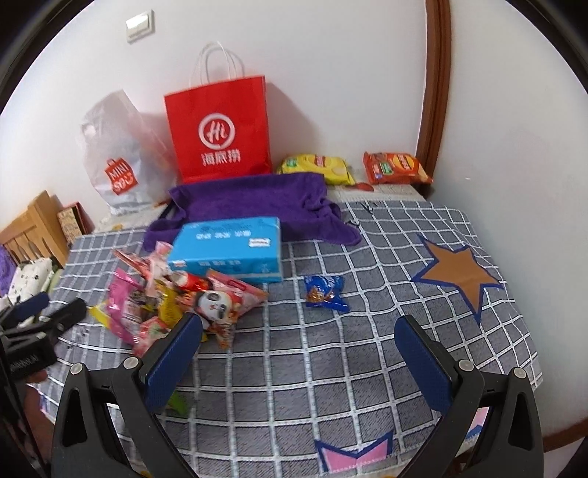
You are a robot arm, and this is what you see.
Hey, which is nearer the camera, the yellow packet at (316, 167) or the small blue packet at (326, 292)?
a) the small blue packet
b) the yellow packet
a) the small blue packet

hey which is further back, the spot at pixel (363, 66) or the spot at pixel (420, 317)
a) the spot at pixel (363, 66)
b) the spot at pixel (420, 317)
a) the spot at pixel (363, 66)

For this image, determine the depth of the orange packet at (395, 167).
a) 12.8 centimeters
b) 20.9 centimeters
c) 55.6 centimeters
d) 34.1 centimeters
c) 55.6 centimeters

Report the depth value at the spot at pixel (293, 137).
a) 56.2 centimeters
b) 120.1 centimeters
a) 56.2 centimeters

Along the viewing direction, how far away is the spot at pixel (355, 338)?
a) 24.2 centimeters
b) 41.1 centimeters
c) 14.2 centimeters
a) 24.2 centimeters

